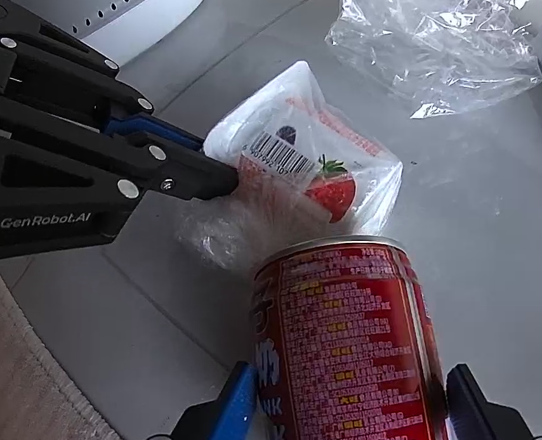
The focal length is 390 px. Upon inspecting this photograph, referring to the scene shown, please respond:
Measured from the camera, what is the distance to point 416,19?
0.182 metres

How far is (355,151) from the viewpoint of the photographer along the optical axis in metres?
0.147

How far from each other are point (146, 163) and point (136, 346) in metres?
0.100

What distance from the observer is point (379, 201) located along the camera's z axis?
14.3cm

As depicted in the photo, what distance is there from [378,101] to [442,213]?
8.2 centimetres

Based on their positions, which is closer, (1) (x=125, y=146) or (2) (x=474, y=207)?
(1) (x=125, y=146)

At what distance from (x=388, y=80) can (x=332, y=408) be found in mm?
185

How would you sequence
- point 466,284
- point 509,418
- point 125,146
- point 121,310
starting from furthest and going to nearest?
point 121,310, point 466,284, point 125,146, point 509,418

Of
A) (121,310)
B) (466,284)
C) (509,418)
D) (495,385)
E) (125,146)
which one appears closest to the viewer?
(509,418)

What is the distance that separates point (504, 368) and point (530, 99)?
0.584 feet

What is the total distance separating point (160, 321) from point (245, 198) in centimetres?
7.5

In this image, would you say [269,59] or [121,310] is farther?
[269,59]

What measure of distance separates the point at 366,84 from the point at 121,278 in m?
0.181

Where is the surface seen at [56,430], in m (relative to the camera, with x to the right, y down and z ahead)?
(-0.114, 0.098, 0.154)

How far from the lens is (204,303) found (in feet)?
0.585

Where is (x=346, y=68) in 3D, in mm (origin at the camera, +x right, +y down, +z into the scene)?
(45, -99, 238)

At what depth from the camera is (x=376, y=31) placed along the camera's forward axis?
191mm

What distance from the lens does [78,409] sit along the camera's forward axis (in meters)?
0.159

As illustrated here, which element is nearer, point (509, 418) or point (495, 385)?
point (509, 418)

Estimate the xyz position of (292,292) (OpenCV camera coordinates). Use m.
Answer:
(0.006, 0.021, 0.114)

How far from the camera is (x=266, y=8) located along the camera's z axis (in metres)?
0.288

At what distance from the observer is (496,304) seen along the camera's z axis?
0.154m

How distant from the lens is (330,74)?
0.237 metres
